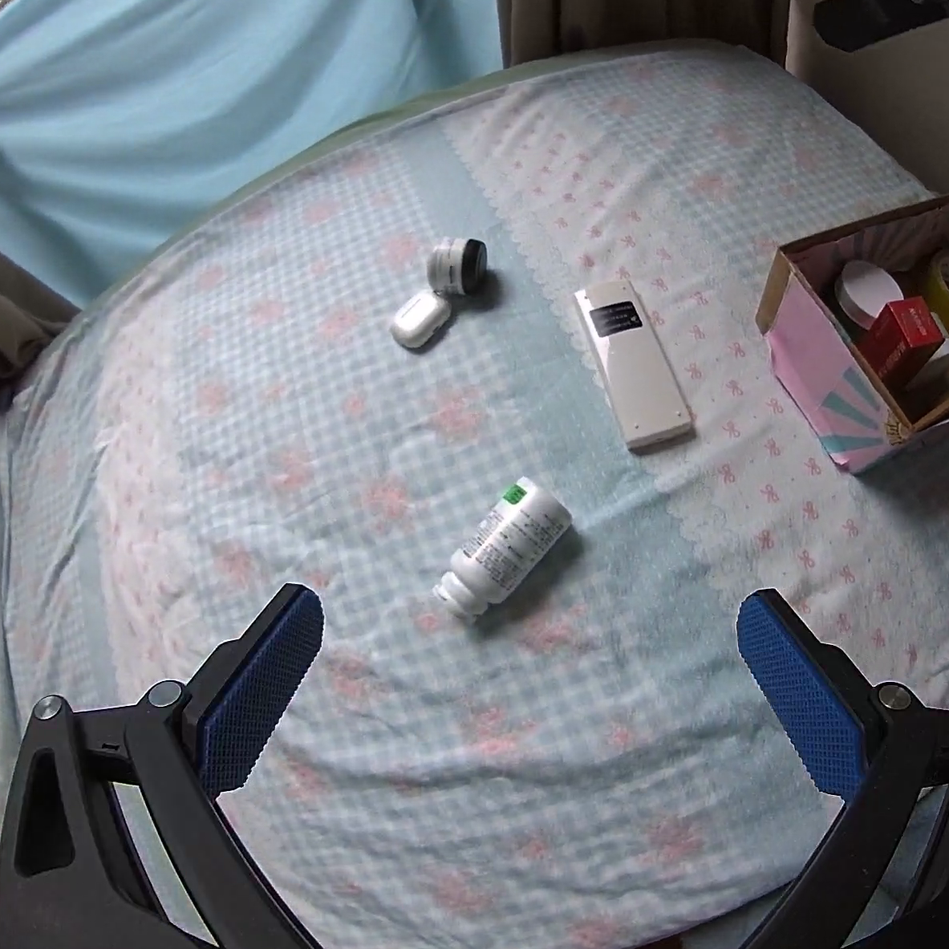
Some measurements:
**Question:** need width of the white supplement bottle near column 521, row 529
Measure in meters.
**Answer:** Approximately 0.046 m.

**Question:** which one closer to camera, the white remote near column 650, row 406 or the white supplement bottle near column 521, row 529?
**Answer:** The white supplement bottle is in front.

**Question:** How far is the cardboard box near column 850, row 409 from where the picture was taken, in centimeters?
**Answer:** It's about 31.8 cm away.

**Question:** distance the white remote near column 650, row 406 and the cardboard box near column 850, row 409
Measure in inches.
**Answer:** About 6.3 in, straight-line.

